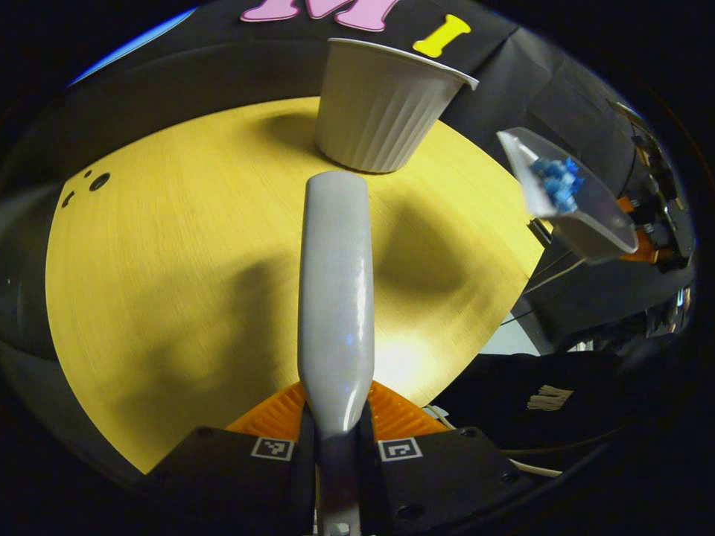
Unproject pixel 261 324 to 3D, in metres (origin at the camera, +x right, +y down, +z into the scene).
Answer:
(-0.090, 0.061, 0.204)

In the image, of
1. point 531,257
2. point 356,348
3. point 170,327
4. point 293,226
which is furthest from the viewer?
point 531,257

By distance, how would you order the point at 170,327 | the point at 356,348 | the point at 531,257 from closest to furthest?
the point at 356,348 < the point at 170,327 < the point at 531,257

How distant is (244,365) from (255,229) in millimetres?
163

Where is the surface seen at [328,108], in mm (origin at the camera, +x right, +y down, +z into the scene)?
(-33, -241, 248)

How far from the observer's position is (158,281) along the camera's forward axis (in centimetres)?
18.7

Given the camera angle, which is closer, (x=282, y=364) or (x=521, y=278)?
(x=282, y=364)

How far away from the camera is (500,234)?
0.356 m

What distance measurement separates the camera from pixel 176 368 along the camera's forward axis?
159 millimetres

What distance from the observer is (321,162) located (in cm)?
31.8

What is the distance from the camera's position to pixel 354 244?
11.4 centimetres

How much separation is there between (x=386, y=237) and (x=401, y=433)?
0.798ft

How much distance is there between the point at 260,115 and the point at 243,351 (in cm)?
46.8

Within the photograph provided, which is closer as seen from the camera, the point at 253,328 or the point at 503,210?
the point at 253,328

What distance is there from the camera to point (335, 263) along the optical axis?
0.358ft

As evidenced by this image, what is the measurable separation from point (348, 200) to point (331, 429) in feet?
0.423

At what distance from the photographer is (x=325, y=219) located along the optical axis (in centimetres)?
11.6

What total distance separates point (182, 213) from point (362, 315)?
0.870 ft

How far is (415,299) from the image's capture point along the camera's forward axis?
258mm

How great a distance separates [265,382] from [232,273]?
0.126m

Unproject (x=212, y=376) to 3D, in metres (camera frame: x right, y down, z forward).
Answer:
(-0.132, 0.114, 0.169)

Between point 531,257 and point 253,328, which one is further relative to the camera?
point 531,257

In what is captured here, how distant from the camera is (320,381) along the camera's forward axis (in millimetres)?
91
